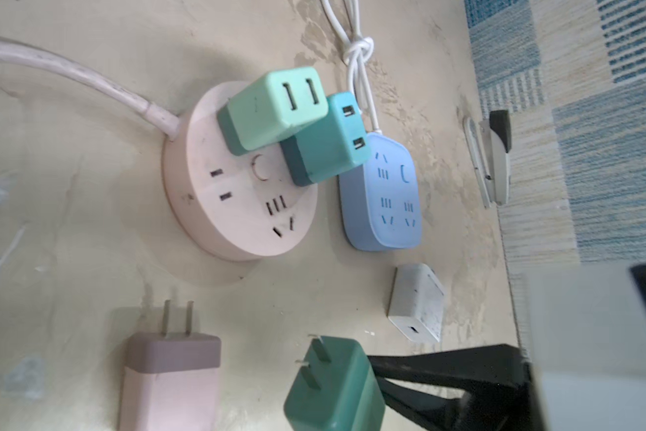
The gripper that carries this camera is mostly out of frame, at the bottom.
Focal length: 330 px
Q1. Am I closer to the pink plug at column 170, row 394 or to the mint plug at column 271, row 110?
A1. the pink plug

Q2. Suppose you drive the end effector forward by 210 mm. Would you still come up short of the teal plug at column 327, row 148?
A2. no

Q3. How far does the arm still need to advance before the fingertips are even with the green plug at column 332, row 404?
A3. 29 mm

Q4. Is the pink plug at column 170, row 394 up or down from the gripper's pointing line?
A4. down

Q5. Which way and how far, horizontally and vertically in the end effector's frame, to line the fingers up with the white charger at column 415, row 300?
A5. right by 136 mm, then down by 104 mm

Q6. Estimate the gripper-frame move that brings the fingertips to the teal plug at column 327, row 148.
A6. right by 33 mm, then up by 43 mm, then forward by 130 mm

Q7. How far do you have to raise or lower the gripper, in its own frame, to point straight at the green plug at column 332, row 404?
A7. down by 30 mm

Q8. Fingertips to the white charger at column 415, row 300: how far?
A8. 255 mm

